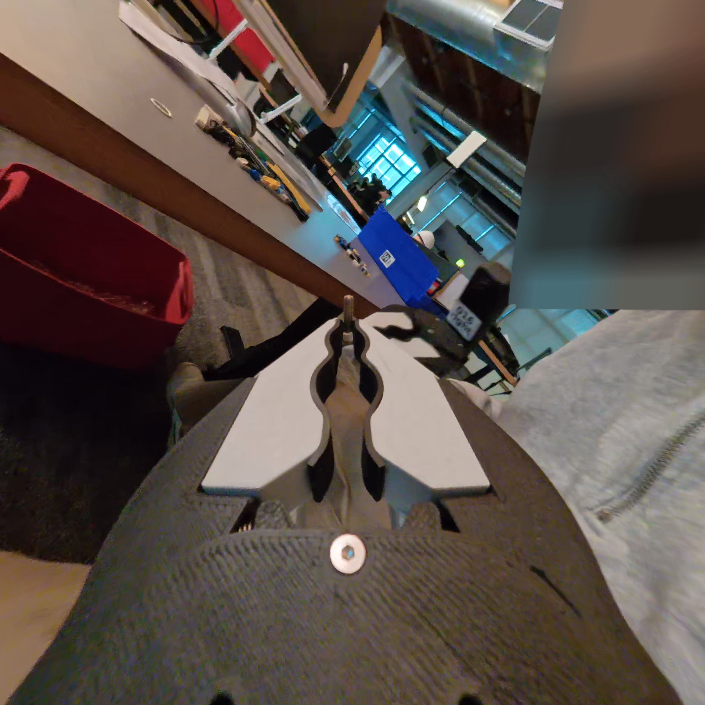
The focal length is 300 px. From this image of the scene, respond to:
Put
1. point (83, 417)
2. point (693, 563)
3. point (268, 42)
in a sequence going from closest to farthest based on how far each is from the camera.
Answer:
1. point (693, 563)
2. point (268, 42)
3. point (83, 417)

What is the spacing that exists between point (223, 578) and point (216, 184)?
0.27 m

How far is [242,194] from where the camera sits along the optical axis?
0.28 m

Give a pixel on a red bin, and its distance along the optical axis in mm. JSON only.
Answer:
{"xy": [87, 267], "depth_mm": 617}

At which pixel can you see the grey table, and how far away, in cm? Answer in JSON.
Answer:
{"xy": [114, 87], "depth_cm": 20.7}

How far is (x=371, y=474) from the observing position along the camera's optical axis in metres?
0.07

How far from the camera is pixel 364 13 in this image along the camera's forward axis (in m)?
0.62

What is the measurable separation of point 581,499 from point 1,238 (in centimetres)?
93.0

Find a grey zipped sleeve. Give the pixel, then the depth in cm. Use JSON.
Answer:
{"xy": [610, 438], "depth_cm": 24.0}

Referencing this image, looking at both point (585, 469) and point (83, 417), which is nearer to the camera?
point (585, 469)

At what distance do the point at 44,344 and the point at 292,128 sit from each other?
4432 mm

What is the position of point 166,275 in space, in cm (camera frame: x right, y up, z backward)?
(-42.2, 17.4, -67.0)

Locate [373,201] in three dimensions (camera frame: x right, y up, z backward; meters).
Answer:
(0.198, 1.439, -2.818)

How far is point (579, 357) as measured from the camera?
306 mm

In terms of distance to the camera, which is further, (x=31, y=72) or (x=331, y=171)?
(x=331, y=171)

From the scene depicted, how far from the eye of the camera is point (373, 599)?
45mm

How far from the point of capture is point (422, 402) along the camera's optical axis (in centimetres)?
8.7

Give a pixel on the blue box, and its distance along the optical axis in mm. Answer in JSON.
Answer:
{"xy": [397, 259], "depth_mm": 732}

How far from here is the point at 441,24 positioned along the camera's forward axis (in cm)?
329.4

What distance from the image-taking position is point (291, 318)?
182.9 cm

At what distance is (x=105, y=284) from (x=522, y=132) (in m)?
6.01
